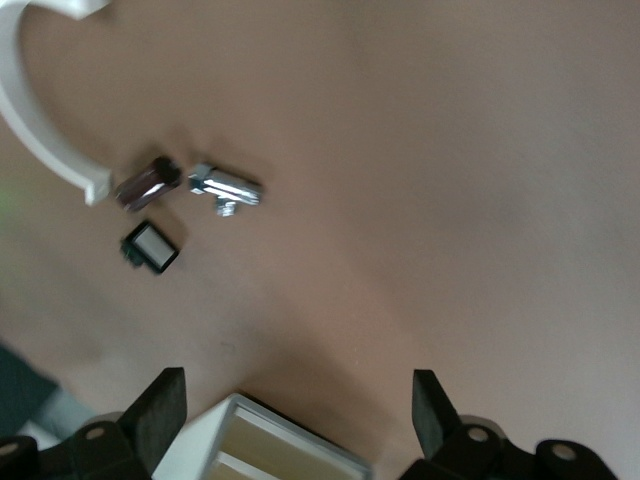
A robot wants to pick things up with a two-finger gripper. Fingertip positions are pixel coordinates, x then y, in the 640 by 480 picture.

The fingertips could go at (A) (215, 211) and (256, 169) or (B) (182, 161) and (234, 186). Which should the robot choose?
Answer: A

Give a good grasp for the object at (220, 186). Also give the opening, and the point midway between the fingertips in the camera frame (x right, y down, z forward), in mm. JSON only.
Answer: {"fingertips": [[225, 153], [229, 222]], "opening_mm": 73, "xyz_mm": [-84, -48, 342]}

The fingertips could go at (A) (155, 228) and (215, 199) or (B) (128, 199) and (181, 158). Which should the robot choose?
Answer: B

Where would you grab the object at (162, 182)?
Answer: [[133, 158], [171, 200]]

